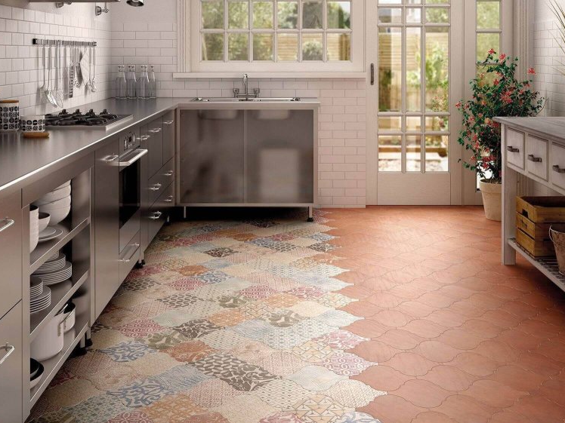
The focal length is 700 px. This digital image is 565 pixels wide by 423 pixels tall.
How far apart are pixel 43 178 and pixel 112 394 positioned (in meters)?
0.90

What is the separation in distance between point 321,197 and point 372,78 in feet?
4.05

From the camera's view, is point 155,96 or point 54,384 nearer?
point 54,384

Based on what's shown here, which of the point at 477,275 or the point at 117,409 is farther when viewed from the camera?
the point at 477,275

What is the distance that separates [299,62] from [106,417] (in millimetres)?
4682

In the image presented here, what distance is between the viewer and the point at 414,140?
6.74 m

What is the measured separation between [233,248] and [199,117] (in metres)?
1.34

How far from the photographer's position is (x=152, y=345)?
3.23m

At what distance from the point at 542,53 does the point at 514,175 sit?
210 centimetres

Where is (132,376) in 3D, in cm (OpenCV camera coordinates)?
(-62, 68, 288)

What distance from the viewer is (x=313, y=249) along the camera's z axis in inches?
199

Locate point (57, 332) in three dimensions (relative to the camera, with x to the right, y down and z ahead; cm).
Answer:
(-84, 45, 260)

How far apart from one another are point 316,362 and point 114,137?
1.49 meters

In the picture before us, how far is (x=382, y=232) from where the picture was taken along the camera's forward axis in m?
5.66

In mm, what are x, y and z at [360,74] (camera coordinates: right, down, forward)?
(722, -1270, 6466)

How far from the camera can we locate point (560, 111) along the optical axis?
5759mm

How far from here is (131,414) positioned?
8.35ft

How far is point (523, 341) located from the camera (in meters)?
3.28

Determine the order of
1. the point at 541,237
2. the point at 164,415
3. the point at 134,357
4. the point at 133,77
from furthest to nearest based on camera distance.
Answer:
the point at 133,77 → the point at 541,237 → the point at 134,357 → the point at 164,415

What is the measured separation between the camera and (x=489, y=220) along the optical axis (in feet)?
20.0

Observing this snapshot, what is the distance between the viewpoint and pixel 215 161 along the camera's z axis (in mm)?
5889

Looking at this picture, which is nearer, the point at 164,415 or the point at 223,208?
the point at 164,415

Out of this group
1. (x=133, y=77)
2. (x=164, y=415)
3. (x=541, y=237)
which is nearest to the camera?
(x=164, y=415)
